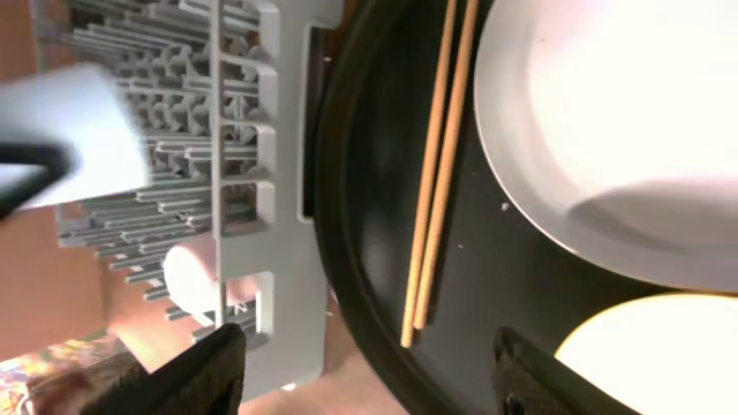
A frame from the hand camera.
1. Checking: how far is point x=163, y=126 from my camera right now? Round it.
about 19 inches
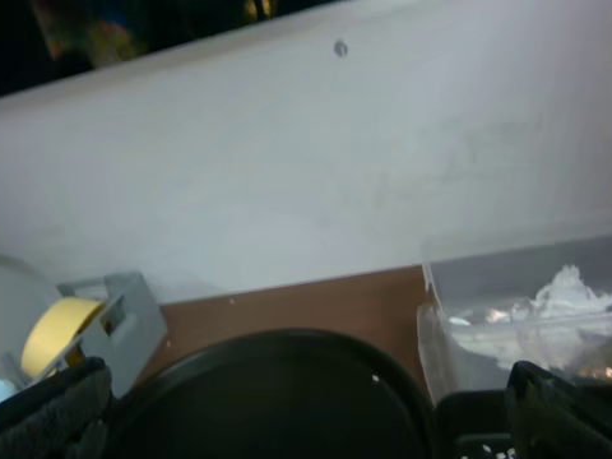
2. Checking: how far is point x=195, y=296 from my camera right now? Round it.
about 28 inches
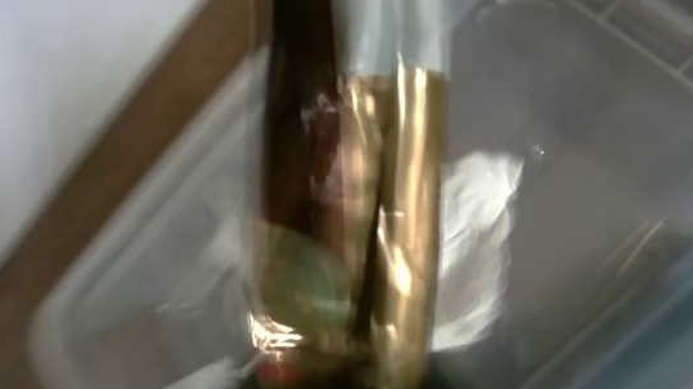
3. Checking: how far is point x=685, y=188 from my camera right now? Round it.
about 8 inches
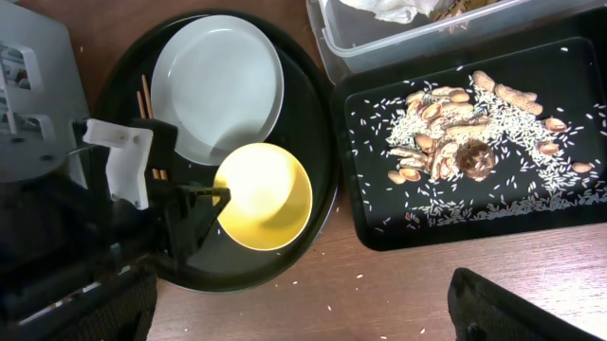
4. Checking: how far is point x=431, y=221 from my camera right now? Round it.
about 14 inches
